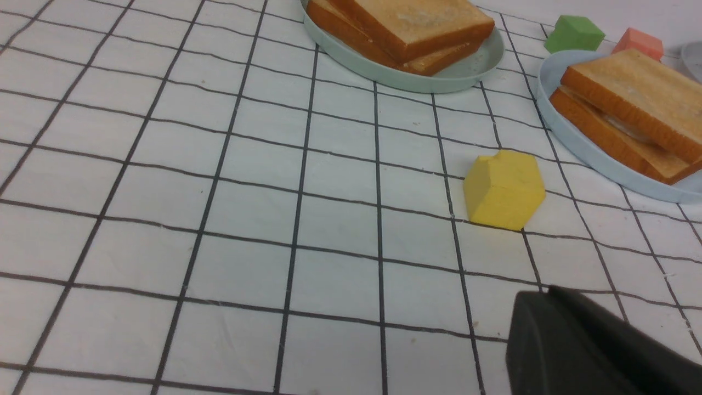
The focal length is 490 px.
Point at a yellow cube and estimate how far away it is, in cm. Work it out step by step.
Pixel: (503, 189)
Endpoints: (464, 181), (545, 196)
Size in the image = √((545 − 464)² + (196 − 181)²) = 82 px
Actual size ≈ 5.1 cm
Depth = focal length × actual size / size in the image = 490 × 5.1 / 82 = 30.5 cm
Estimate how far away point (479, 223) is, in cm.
30.4
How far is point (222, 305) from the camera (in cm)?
21.9
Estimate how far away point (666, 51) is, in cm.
58.5
